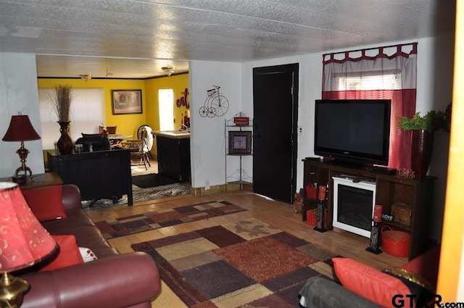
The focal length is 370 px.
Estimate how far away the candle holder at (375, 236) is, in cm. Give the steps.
Opposite edges: (380, 223), (371, 253)
Physical size ≈ 31.7 cm
Size in pixels = √((380 − 371)² + (253 − 223)²) = 31 px
Depth = focal length × physical size / size in pixels = 370 × 31.7 / 31 = 378.4 cm
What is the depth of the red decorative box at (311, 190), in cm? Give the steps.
Opposite edges: (311, 183), (311, 198)
Physical size ≈ 18.5 cm
Size in pixels = 198 − 183 = 15 px
Depth = focal length × physical size / size in pixels = 370 × 18.5 / 15 = 456.3 cm
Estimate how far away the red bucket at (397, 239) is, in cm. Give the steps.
Opposite edges: (383, 226), (407, 256)
Physical size ≈ 38.4 cm
Size in pixels = √((407 − 383)² + (256 − 226)²) = 38 px
Depth = focal length × physical size / size in pixels = 370 × 38.4 / 38 = 373.9 cm
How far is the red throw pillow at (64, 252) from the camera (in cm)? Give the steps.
Opposite edges: (73, 235), (40, 271)
Physical size ≈ 25.8 cm
Size in pixels = √((73 − 40)² + (271 − 235)²) = 49 px
Depth = focal length × physical size / size in pixels = 370 × 25.8 / 49 = 194.8 cm
